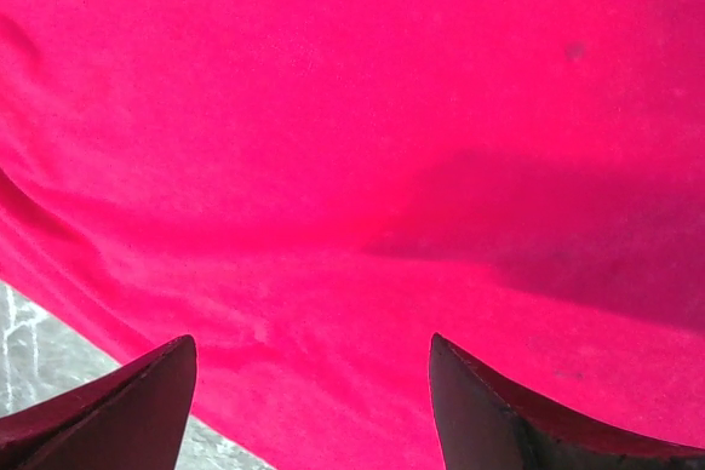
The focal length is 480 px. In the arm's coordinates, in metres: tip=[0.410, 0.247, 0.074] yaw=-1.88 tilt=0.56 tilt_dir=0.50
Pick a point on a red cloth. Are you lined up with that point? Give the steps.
Red cloth: at (310, 187)
Spot straight below the gripper: (370, 276)
Gap right in the image: about -0.025 m
Gap up in the image: about 0.034 m
Image right, in the arm's axes = (cos(yaw), sin(yaw)) = (cos(-1.88), sin(-1.88)) = (-0.304, -0.953)
Image up, in the arm's axes = (-sin(yaw), cos(yaw)) = (0.953, -0.304)
Move = gap right * image right + gap up * image up = -0.025 * (-0.304, -0.953) + 0.034 * (0.953, -0.304) = (0.040, 0.013) m
Goal = tip + move = (0.410, 0.247) + (0.040, 0.013) = (0.450, 0.260) m
Distance to move = sqrt(0.040^2 + 0.013^2) = 0.042 m
Lined up (within 0.02 m)? 0.042 >= 0.02, so no
